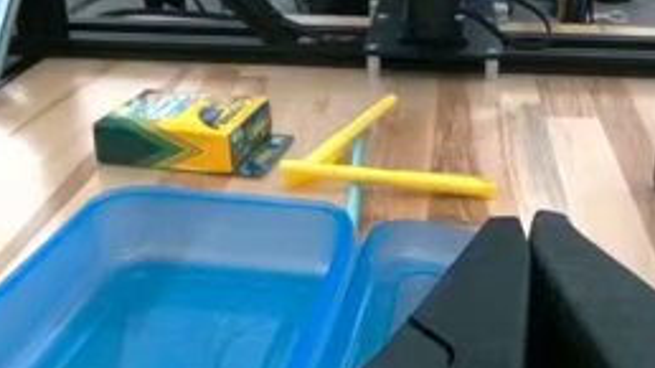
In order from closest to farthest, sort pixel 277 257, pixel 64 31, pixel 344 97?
pixel 277 257 < pixel 344 97 < pixel 64 31

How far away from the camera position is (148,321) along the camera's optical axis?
41.7cm

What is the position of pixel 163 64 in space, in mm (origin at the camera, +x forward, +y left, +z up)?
(771, 147, 110)

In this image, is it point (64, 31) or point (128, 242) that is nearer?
point (128, 242)

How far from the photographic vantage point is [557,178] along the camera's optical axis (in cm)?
54.1

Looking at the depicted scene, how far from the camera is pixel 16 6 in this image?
2.429 ft

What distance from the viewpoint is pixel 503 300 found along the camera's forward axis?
0.077 metres

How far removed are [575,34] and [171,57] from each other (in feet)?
1.296

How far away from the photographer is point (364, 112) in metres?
0.659

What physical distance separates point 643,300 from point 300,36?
72.3 cm

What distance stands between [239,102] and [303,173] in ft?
0.283

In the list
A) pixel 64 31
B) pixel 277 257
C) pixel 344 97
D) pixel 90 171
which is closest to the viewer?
pixel 277 257

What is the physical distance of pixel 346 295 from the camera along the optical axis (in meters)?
0.398

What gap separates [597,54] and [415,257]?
40.8 cm

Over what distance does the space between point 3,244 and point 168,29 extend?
0.375 meters

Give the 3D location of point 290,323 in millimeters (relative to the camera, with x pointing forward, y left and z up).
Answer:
(412, 16, -67)

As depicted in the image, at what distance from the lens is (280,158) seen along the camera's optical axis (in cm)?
58.4

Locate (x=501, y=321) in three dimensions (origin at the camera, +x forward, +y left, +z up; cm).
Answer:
(7.4, -1.6, -1.2)

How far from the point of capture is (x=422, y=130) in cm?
62.4

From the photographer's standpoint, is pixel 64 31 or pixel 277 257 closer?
pixel 277 257

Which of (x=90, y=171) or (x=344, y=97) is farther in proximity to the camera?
(x=344, y=97)

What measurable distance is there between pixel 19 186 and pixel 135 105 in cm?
9.1

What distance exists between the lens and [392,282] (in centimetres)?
41.5
